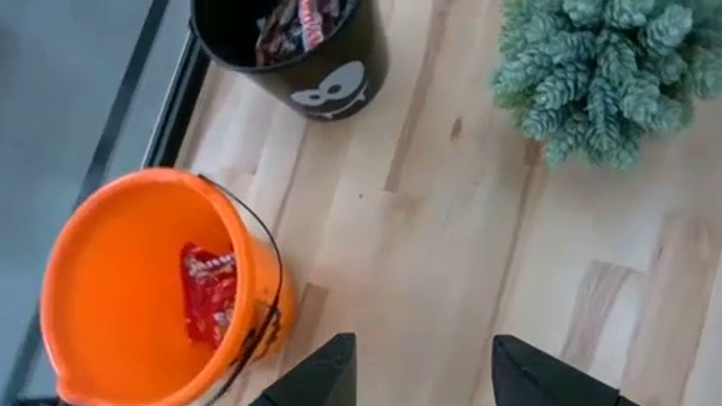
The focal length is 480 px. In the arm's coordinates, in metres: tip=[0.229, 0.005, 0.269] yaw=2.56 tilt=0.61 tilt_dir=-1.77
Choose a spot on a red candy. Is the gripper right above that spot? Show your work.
Red candy: at (208, 268)
Going straight down, the gripper lands at: (486, 368)
Error right in the image ≈ -0.222 m
Error up in the image ≈ 0.081 m
Image right, in the arm's axes = (cos(yaw), sin(yaw)) = (cos(2.56), sin(2.56)) = (-0.836, 0.549)
Image up, in the arm's axes = (-sin(yaw), cos(yaw)) = (-0.549, -0.836)
Move = error right × image right + error up × image up = -0.222 × (-0.836, 0.549) + 0.081 × (-0.549, -0.836) = (0.141, -0.190) m
Target = tip + move = (0.229, 0.005) + (0.141, -0.190) = (0.370, -0.185) m
Length of the move = √(0.141² + (-0.190)²) = 0.237 m
Lined up (within 0.02 m)? 0.237 ≥ 0.02, so no
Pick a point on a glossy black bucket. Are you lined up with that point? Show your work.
Glossy black bucket: at (326, 82)
Going straight down, the gripper lands at: (486, 368)
Error right in the image ≈ -0.110 m
Error up in the image ≈ 0.220 m
Image right, in the arm's axes = (cos(yaw), sin(yaw)) = (cos(2.56), sin(2.56)) = (-0.836, 0.549)
Image up, in the arm's axes = (-sin(yaw), cos(yaw)) = (-0.549, -0.836)
Move = error right × image right + error up × image up = -0.110 × (-0.836, 0.549) + 0.220 × (-0.549, -0.836) = (-0.029, -0.244) m
Target = tip + move = (0.229, 0.005) + (-0.029, -0.244) = (0.200, -0.239) m
Length of the move = √((-0.029)² + (-0.244)²) = 0.246 m
Lined up (within 0.02 m)? 0.246 ≥ 0.02, so no
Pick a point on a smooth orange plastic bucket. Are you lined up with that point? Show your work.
Smooth orange plastic bucket: at (135, 372)
Going straight down, the gripper lands at: (486, 368)
Error right in the image ≈ -0.251 m
Error up in the image ≈ -0.004 m
Image right, in the arm's axes = (cos(yaw), sin(yaw)) = (cos(2.56), sin(2.56)) = (-0.836, 0.549)
Image up, in the arm's axes = (-sin(yaw), cos(yaw)) = (-0.549, -0.836)
Move = error right × image right + error up × image up = -0.251 × (-0.836, 0.549) + (-0.004) × (-0.549, -0.836) = (0.212, -0.134) m
Target = tip + move = (0.229, 0.005) + (0.212, -0.134) = (0.441, -0.129) m
Length of the move = √(0.212² + (-0.134)²) = 0.251 m
Lined up (within 0.02 m)? 0.251 ≥ 0.02, so no
